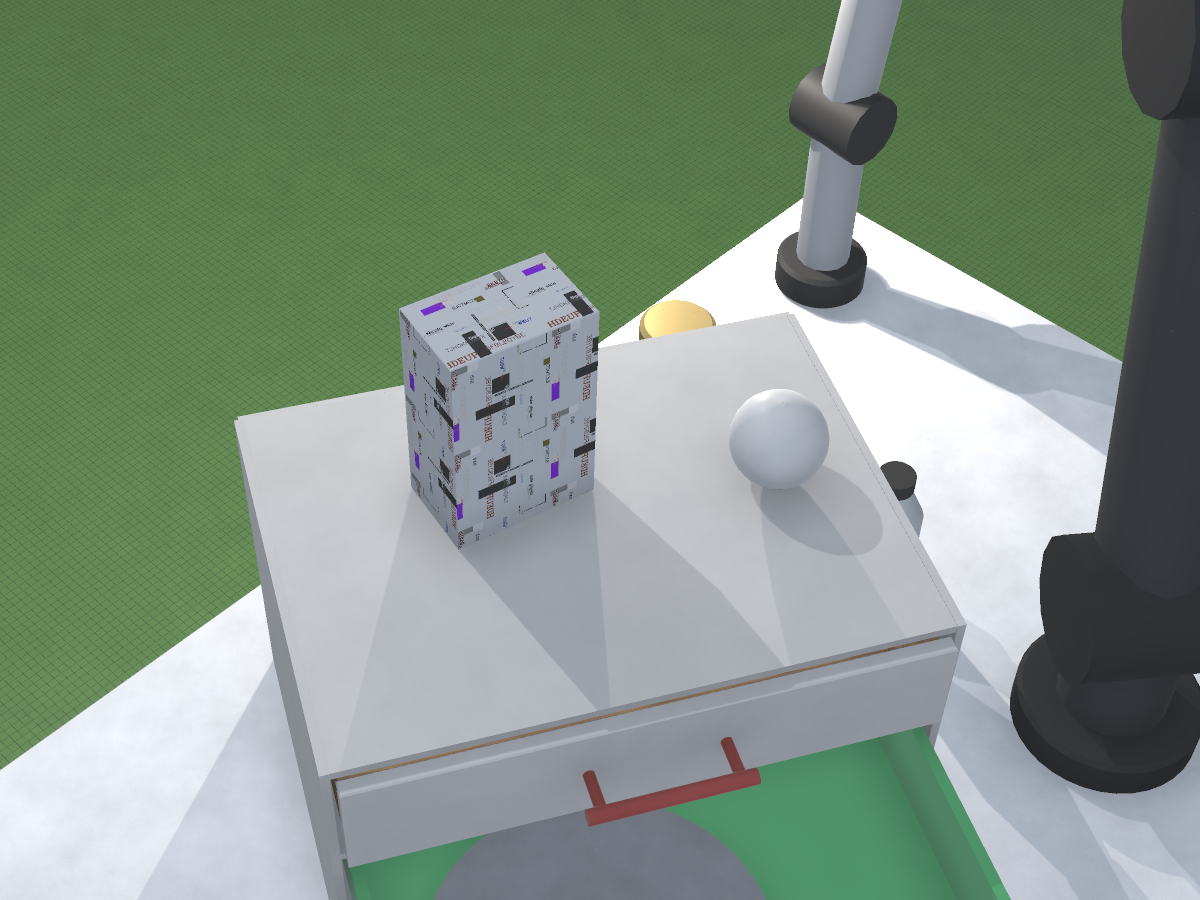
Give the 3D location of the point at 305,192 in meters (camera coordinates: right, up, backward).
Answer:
(-0.474, 0.414, -3.016)

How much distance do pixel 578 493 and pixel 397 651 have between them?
0.172 meters

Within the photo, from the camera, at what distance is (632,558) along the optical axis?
3.986 ft

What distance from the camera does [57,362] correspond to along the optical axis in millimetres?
2730

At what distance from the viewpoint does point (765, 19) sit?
3392 millimetres

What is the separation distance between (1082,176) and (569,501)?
2077 millimetres

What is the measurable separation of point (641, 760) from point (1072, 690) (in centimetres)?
41.4

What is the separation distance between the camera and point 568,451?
47.73 inches

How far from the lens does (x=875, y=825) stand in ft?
4.202

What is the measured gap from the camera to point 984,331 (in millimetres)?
1774

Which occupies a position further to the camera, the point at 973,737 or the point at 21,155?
the point at 21,155

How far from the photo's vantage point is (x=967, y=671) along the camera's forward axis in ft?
4.905

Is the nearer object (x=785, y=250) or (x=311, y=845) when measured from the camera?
(x=311, y=845)

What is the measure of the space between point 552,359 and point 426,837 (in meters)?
0.303

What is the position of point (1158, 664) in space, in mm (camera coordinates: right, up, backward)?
(395, -152, -1325)

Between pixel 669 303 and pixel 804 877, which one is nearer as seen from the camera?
pixel 804 877

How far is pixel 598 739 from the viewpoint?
1.131 meters

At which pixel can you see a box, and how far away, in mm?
[500,397], 1140 mm
